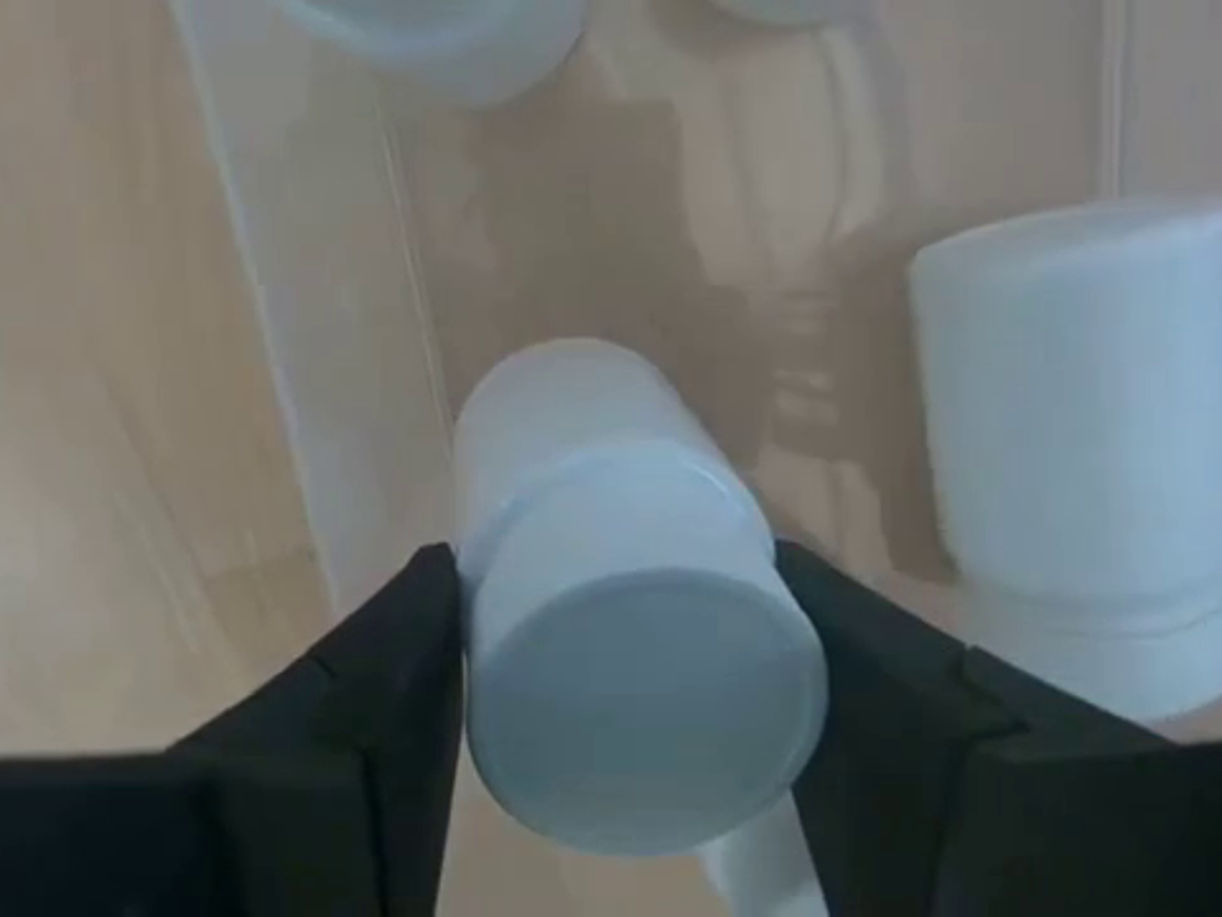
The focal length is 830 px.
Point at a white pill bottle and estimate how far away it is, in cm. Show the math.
Position in the image: (630, 612)
Edges: (467, 605), (788, 588)
Size in pixels = sqrt((788 - 467)^2 + (605 - 588)^2) = 321 px
True size ≈ 3.2 cm
Depth = focal length * true size / size in pixels = 830 * 3.2 / 321 = 8.3 cm
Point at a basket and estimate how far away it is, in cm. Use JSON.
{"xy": [579, 243], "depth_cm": 14.4}
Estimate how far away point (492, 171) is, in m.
0.142
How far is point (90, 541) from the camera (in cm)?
17.2
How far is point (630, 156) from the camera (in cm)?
13.9
